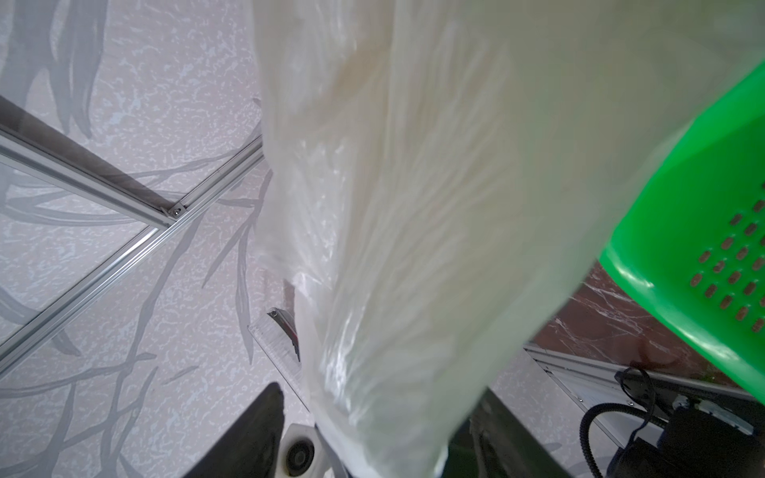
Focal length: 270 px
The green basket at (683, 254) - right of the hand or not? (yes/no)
Yes

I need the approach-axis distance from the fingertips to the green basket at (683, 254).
Approx. 0.060 m

